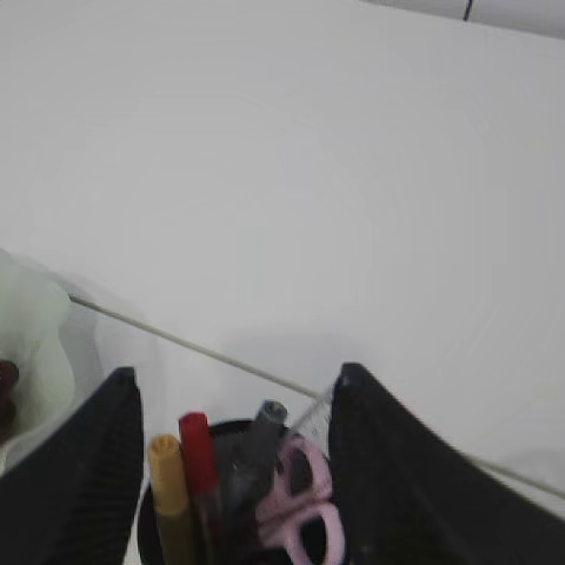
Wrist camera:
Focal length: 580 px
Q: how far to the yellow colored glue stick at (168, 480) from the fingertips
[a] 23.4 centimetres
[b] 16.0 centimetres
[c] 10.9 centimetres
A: c
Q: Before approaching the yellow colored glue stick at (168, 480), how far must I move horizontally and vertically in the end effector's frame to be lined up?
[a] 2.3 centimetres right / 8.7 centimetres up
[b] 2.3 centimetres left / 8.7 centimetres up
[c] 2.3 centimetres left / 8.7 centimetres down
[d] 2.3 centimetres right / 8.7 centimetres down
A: c
